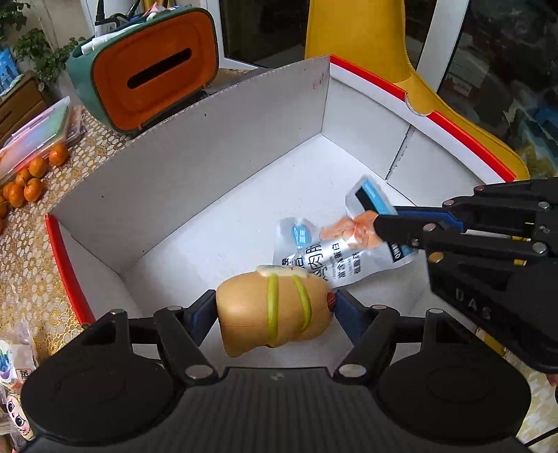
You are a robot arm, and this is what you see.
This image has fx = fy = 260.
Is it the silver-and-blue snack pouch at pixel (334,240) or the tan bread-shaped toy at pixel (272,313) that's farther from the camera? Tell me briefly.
Probably the silver-and-blue snack pouch.

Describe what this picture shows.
A black gripper holds a tan, bread-shaped item over an open white box with red edges that has a silver pouch inside, on a speckled surface with small orange fruits and a teal-and-orange container nearby.

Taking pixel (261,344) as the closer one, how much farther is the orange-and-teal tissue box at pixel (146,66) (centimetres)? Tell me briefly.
by 11.4 cm

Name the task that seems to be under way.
Moving a bread-like item into or out of a box.

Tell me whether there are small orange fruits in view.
Yes, there are several small orange fruits at the left.

